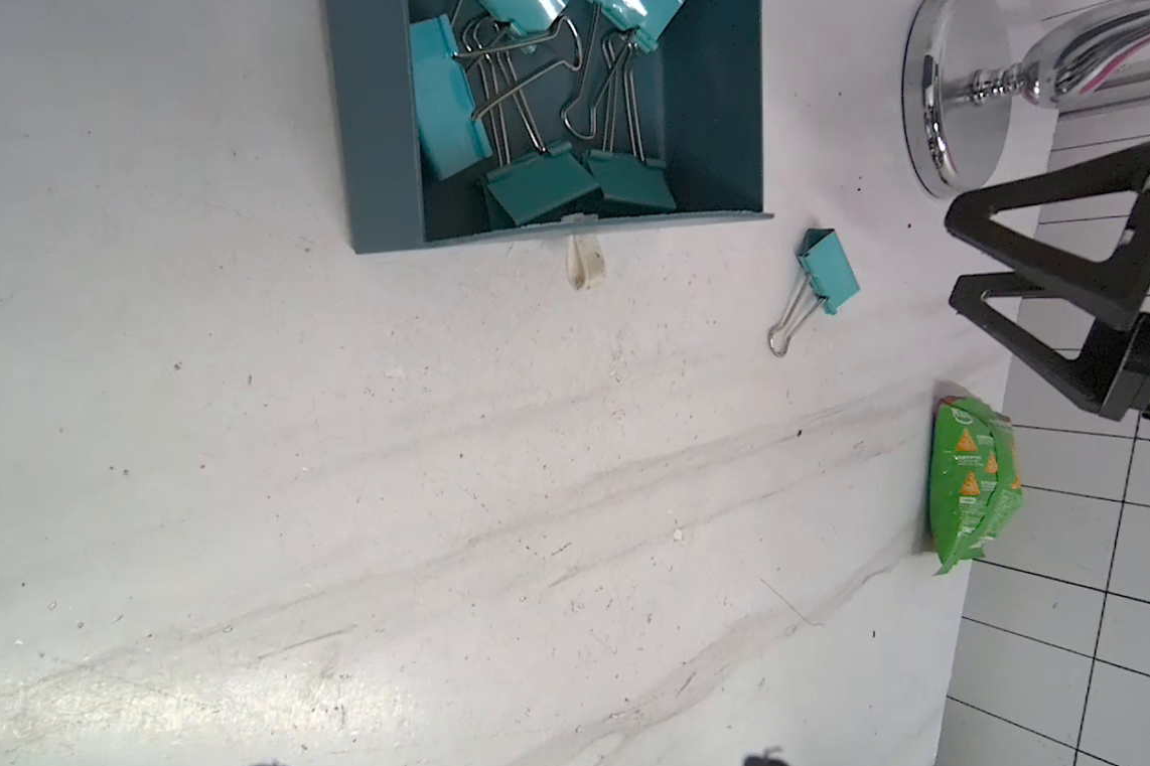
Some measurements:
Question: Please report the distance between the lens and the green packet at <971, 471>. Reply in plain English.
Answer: Measured from the camera, the green packet at <971, 471> is 57.6 cm away.

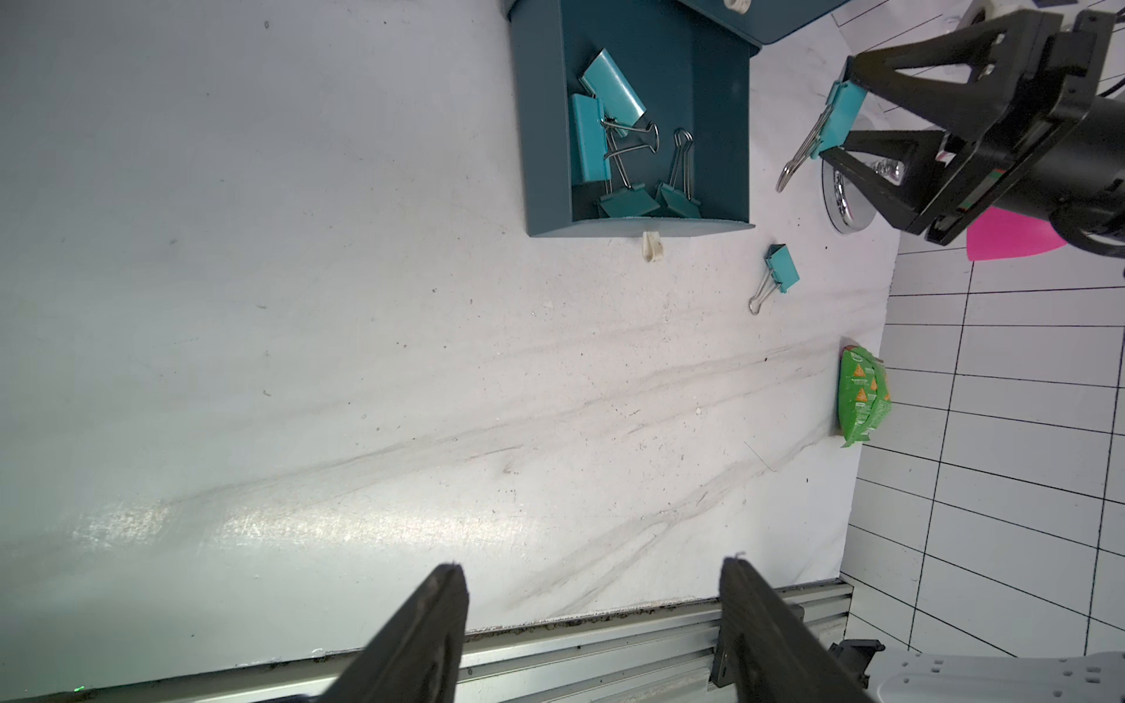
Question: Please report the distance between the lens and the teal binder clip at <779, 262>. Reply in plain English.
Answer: Measured from the camera, the teal binder clip at <779, 262> is 46.5 cm away.

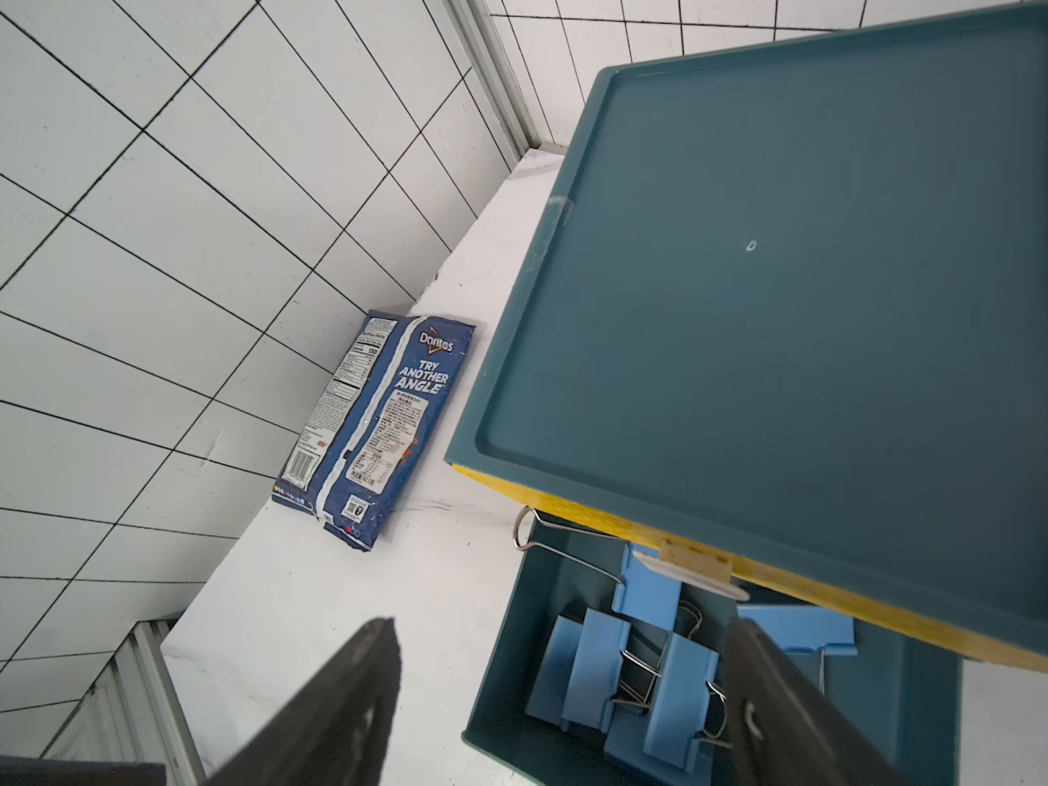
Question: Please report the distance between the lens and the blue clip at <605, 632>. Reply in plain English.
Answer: Measured from the camera, the blue clip at <605, 632> is 24.4 cm away.

